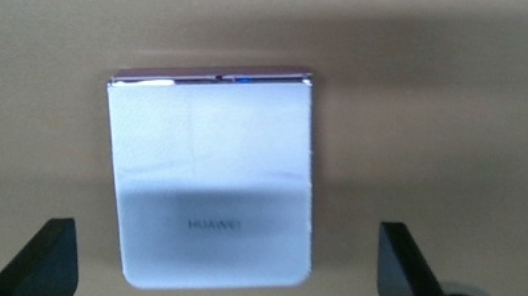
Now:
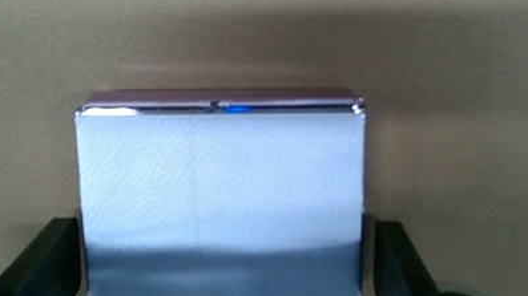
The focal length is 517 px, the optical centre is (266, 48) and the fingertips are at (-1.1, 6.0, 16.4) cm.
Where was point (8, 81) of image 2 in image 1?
[55, 59]
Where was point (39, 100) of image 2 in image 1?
[77, 74]
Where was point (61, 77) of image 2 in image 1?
[94, 57]
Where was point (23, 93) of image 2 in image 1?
[65, 68]
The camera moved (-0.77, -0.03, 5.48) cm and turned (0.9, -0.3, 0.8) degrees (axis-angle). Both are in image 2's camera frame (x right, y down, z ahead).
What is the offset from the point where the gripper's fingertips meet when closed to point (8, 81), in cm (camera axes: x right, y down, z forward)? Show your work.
Same point in image 1: (55, 59)
Lens distortion: small
Without the rotation = (55, 59) rotated by (-0.9, 0.3, -0.8) degrees = (58, 70)
Parallax in x = 58 − 8 = 50 px
Pixels from centre = 58 − 266 = -208 px
Depth = (focal length × move right − pixels from centre × move ahead) ÷ parallax = (517 × (-0.77) − (-208) × 5.48) ÷ 50 = (-398.09 − (-1139.84)) ÷ 50 = 741.75 ÷ 50 = 14.8 cm
Right of the camera = (x − centre x) × depth ÷ focal length = (8 − 266) × 14.8 ÷ 517 = -7.4 cm
Down from the camera = (y − centre y) × depth ÷ focal length = (81 − 48) × 14.8 ÷ 517 = 0.9 cm
Offset = (right, down, depth) − fingertips = (-7.4, 0.9, 14.8) − (-1.1, 6.0, 16.4) = (-6.3, -5.1, -1.6) cm
Between the fingers? no
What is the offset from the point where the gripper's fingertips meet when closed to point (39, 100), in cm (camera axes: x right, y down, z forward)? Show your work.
Same point in image 1: (77, 74)
Lens distortion: small
Without the rotation = (77, 74) rotated by (-0.9, 0.3, -0.8) degrees = (80, 85)
Parallax in x = 80 − 39 = 41 px
Pixels from centre = 80 − 266 = -186 px
Depth = (focal length × move right − pixels from centre × move ahead) ÷ parallax = (517 × (-0.77) − (-186) × 5.48) ÷ 41 = (-398.09 − (-1019.28)) ÷ 41 = 621.19 ÷ 41 = 15.2 cm
Right of the camera = (x − centre x) × depth ÷ focal length = (39 − 266) × 15.2 ÷ 517 = -6.7 cm
Down from the camera = (y − centre y) × depth ÷ focal length = (100 − 48) × 15.2 ÷ 517 = 1.5 cm
Offset = (right, down, depth) − fingertips = (-6.7, 1.5, 15.2) − (-1.1, 6.0, 16.4) = (-5.6, -4.5, -1.2) cm
Between the fingers? no
